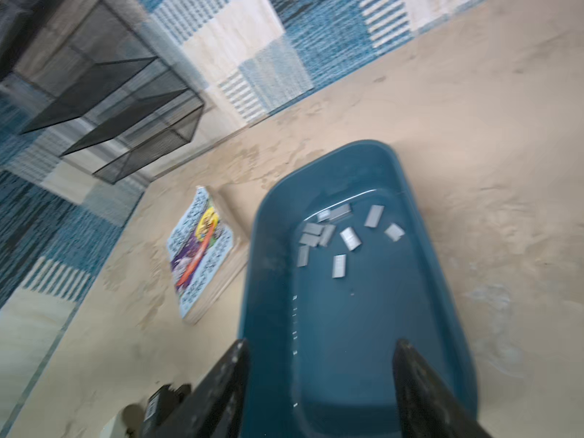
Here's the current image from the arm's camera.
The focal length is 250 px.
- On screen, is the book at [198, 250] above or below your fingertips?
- The book at [198, 250] appears above the fingertips in the image.
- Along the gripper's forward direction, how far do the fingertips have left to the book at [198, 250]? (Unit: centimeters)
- 26.0 centimeters forward.
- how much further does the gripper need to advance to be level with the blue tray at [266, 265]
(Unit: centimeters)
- It's 15.1 centimeters.
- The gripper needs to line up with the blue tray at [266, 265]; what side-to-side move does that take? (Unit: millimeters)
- About 55 millimeters left, I think.
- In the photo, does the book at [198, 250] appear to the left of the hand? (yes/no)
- Yes.
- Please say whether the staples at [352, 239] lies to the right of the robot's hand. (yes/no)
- Yes.
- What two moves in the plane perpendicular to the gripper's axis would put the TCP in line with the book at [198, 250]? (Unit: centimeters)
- Move 18.7 centimeters left and 13.0 centimeters down.
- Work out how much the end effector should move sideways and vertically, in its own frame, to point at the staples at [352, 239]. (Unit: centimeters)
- You'd move 3.7 centimeters right and 5.6 centimeters down.
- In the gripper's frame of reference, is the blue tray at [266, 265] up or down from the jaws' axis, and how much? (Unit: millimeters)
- You'd move 75 millimeters down.
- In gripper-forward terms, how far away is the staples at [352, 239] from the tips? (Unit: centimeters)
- It's 16.9 centimeters.
